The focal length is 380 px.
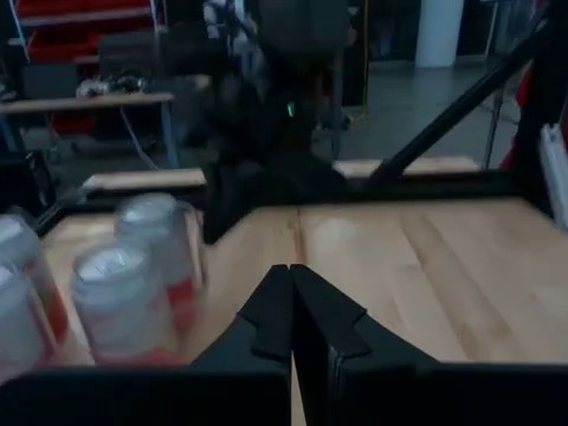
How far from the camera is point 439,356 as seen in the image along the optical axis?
34.3 centimetres

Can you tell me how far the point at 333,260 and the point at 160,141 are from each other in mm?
2788

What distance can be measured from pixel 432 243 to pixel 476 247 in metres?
0.049

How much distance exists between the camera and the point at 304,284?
90 mm

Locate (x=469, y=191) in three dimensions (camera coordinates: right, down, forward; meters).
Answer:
(0.280, -0.033, 0.610)

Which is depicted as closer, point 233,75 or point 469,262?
point 233,75

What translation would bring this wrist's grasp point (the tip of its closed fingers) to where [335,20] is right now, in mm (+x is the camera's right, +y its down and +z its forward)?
(33, -144, 142)

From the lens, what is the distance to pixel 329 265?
1.537 ft

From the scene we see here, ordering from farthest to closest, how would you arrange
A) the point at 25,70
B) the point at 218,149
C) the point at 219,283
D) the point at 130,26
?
the point at 130,26
the point at 25,70
the point at 219,283
the point at 218,149

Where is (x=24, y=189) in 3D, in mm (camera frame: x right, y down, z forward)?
(-1545, -138, 2134)

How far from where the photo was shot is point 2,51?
3.268 m

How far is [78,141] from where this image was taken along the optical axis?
3.585 metres

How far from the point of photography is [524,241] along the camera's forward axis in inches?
19.70

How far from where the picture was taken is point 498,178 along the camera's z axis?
635mm

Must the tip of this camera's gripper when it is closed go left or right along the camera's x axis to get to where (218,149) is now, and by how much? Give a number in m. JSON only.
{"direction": "left", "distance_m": 0.055}

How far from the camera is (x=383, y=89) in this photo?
4.810 metres

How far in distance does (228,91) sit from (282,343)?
249 millimetres

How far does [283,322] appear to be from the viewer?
0.070 metres

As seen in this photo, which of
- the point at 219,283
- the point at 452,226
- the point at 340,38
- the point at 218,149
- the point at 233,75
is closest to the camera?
the point at 340,38

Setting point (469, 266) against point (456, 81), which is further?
point (456, 81)

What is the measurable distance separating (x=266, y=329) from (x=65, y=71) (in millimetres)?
2809

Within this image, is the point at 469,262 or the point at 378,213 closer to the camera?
the point at 469,262

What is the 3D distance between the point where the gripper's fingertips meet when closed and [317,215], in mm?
475

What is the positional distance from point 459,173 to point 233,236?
387mm

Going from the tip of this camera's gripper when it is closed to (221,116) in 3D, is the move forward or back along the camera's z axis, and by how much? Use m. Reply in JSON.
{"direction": "forward", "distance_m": 0.171}

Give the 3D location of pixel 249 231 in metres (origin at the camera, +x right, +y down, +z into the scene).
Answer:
(-0.051, 0.026, 0.548)

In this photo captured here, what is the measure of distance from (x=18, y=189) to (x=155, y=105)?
1042 millimetres
